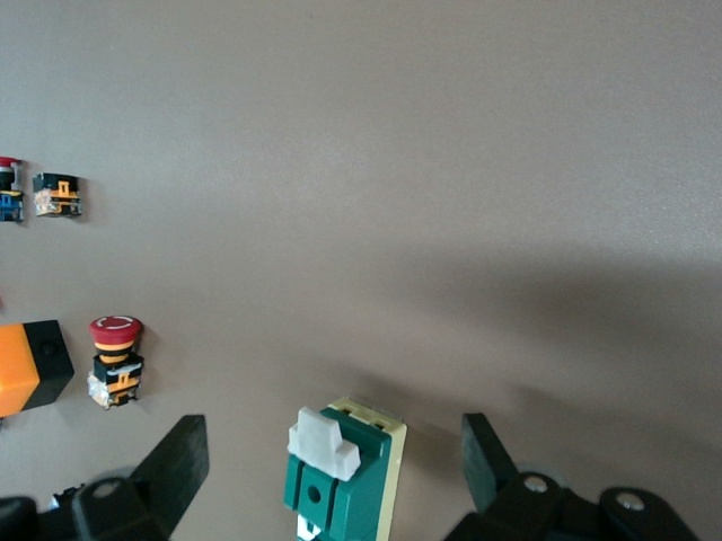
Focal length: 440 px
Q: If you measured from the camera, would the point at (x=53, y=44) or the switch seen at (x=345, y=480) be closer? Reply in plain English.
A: The switch seen at (x=345, y=480), I think.
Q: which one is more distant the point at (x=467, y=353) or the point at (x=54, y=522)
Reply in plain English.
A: The more distant is the point at (x=467, y=353).
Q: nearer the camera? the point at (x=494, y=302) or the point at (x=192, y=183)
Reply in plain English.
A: It's the point at (x=494, y=302).
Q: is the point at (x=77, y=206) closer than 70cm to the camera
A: yes
